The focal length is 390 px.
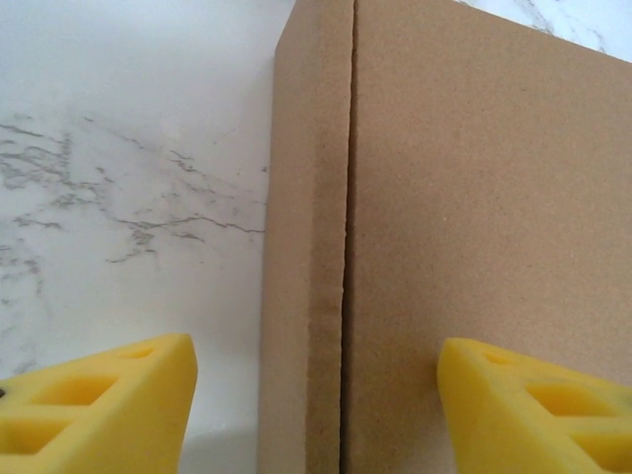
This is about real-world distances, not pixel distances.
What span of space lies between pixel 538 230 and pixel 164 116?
4.69 inches

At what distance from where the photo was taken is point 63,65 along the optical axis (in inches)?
4.47

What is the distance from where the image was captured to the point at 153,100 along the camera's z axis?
0.401 ft

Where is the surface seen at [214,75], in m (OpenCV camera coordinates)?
(-0.034, -0.054, 0.130)

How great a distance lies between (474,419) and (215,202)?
95 mm

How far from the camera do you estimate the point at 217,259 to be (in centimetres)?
12.7

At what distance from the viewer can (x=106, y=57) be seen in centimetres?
11.8

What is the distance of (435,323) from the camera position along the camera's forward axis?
9.6 centimetres

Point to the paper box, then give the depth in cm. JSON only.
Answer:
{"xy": [474, 197], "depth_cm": 10.3}

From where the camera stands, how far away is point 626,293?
0.397 ft

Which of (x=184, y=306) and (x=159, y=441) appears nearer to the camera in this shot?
(x=159, y=441)

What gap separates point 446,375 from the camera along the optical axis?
3.55 inches

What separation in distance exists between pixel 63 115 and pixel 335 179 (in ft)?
0.280

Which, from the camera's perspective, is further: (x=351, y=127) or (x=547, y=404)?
(x=351, y=127)

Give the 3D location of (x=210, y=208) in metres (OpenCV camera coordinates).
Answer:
(-0.034, -0.009, 0.127)

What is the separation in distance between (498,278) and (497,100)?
51 mm

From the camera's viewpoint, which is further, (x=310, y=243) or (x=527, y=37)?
(x=527, y=37)

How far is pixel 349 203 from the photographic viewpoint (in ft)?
0.294
